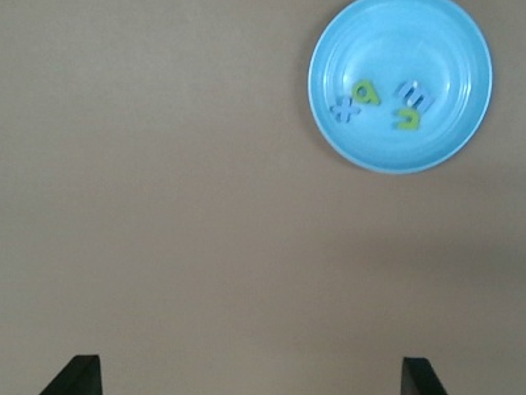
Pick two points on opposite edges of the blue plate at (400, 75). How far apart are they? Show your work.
True size ≈ 19.8 cm
Edge pixels: (309, 80), (491, 80)
Size in pixels = 491 − 309 = 182 px
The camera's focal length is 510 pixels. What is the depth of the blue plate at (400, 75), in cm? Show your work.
Distance = focal length × true size ÷ size in pixels = 510 × 19.8 ÷ 182 = 55.5 cm
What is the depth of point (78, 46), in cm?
60.7
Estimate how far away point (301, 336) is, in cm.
64.5
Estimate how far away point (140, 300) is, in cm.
65.5
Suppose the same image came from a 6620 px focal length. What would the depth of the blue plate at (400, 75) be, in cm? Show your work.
Distance = focal length × true size ÷ size in pixels = 6620 × 19.8 ÷ 182 = 720.2 cm
